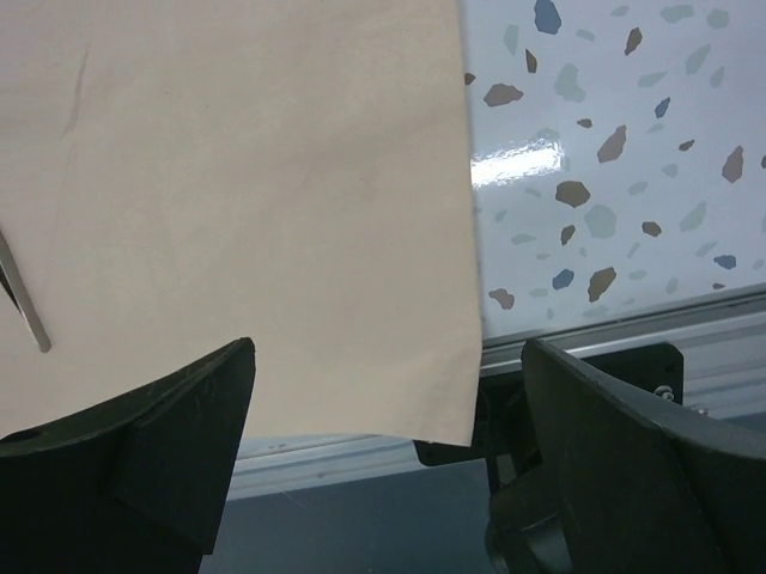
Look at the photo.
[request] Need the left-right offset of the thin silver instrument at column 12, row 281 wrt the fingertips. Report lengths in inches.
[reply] 10.1in left.
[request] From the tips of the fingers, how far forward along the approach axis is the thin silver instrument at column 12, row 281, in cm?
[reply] 12.5cm.
